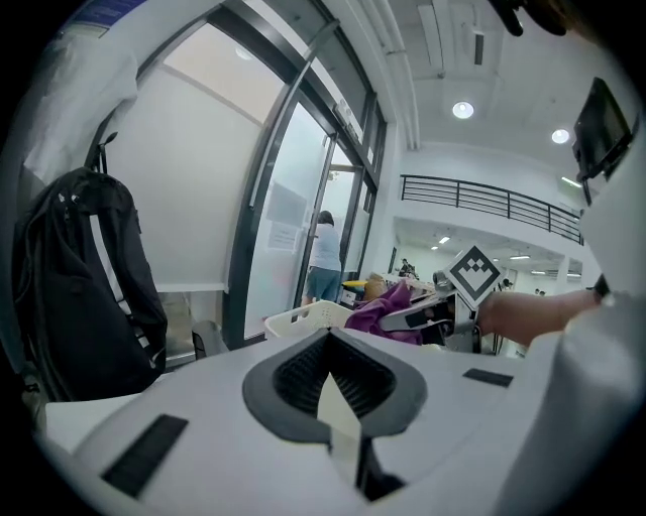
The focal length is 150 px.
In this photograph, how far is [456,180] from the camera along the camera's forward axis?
9.988ft

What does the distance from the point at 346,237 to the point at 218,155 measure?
189.4 centimetres

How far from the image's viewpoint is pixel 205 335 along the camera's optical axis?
0.16 metres

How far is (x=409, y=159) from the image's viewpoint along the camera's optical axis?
12.161ft

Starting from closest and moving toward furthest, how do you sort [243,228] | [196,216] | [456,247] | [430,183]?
[196,216] < [243,228] < [430,183] < [456,247]

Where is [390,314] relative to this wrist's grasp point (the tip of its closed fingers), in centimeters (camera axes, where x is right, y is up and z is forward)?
(8.9, -3.7, 10.0)

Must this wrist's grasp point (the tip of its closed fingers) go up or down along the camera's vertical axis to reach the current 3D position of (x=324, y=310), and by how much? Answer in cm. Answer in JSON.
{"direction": "down", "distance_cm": 12.8}

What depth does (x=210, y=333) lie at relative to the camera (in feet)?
0.56

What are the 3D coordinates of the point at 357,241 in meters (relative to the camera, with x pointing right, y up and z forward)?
(0.610, 0.257, 2.818)

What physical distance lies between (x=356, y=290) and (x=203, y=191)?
2.14 m

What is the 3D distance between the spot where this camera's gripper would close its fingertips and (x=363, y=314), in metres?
0.13

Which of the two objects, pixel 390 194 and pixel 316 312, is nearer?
pixel 316 312

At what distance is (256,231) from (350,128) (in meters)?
1.74

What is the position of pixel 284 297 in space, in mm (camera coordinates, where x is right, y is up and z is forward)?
(-418, -436, 1482)

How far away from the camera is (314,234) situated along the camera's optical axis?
1598mm

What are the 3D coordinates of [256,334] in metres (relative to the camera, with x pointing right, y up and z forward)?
(-0.635, -0.737, 1.249)

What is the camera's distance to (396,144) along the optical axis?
2.94m

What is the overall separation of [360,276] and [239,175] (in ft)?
9.36

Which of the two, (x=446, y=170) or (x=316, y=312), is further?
(x=446, y=170)

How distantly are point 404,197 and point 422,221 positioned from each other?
83.7cm

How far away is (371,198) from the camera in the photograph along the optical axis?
309.5 cm

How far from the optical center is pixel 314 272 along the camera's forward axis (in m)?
1.65

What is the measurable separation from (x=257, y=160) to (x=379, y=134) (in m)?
3.42

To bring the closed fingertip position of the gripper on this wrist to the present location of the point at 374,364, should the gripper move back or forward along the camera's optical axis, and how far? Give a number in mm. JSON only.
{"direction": "back", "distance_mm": 49}

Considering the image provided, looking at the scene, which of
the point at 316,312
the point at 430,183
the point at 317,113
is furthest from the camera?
the point at 430,183

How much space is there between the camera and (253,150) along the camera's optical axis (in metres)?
0.89

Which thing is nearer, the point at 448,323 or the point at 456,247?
the point at 448,323
